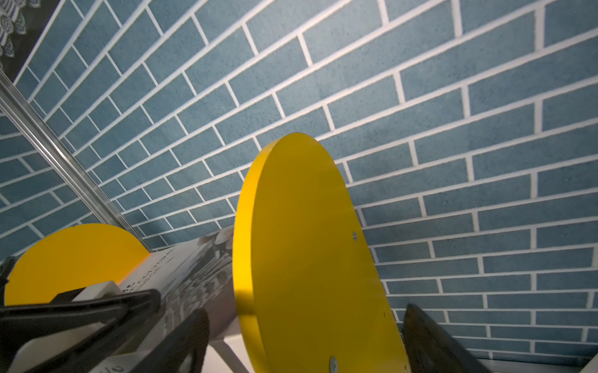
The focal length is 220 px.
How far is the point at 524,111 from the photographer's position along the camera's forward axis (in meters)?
0.242

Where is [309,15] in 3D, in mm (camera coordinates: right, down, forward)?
(13, -192, 265)

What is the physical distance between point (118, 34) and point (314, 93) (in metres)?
0.323

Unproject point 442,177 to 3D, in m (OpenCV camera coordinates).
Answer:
(0.201, -0.011, 0.301)

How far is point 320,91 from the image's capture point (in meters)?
0.301

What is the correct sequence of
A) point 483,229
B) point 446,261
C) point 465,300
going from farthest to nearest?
point 465,300
point 446,261
point 483,229

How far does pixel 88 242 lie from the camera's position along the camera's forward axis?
1.406ft

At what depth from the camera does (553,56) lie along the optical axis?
0.218m

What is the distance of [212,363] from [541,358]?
0.604 metres

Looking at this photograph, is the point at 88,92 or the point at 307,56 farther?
the point at 88,92

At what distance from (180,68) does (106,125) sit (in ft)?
0.803

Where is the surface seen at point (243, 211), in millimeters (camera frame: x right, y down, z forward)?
(-30, 13, 117)

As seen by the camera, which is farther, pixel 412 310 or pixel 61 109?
pixel 61 109

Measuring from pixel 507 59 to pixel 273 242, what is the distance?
302 millimetres

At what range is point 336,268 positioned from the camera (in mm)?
183

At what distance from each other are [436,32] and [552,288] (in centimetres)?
39.6

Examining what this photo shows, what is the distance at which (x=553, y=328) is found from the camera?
13.85 inches

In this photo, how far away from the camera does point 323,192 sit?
0.198 m

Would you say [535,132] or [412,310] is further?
[535,132]

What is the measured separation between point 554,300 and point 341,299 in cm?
40.6

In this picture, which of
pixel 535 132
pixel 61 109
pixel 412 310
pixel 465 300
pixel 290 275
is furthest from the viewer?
pixel 61 109

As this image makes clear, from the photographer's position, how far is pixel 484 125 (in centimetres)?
26.0

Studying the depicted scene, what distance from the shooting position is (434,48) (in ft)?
0.802
